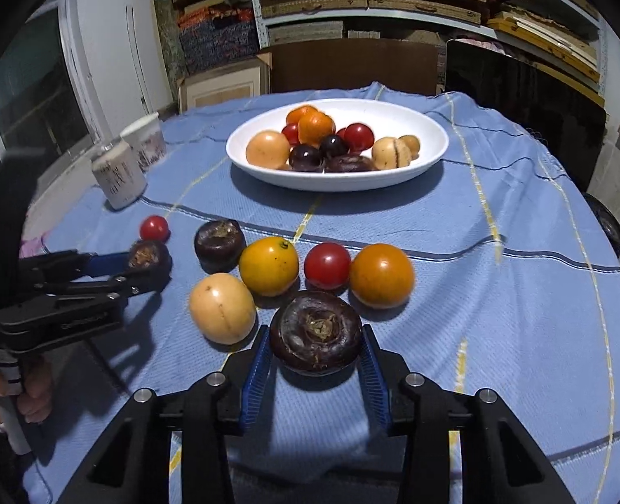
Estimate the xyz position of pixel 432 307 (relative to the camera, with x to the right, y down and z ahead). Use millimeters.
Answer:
(76, 34, 142)

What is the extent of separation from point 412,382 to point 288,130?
11.48 inches

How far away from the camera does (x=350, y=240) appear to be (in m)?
0.191

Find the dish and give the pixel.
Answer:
[430, 150]

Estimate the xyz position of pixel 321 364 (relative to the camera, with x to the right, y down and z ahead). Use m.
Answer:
(0.005, 0.048, 0.101)

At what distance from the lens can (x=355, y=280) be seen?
0.457 ft

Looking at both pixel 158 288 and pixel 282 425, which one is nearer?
pixel 282 425

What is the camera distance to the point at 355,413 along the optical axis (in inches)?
4.30

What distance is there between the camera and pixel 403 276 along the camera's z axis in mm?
130

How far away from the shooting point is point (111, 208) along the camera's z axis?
0.958 feet

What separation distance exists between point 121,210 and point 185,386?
11.17 inches

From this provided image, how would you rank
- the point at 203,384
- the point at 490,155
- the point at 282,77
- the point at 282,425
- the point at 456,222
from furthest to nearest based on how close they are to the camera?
the point at 282,77
the point at 490,155
the point at 456,222
the point at 282,425
the point at 203,384

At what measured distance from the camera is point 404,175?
0.641ft

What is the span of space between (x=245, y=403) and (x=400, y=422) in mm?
46

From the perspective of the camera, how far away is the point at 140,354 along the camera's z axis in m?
0.142

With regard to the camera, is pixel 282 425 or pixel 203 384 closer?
pixel 203 384

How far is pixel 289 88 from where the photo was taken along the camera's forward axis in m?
1.142

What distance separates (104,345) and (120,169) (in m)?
0.226
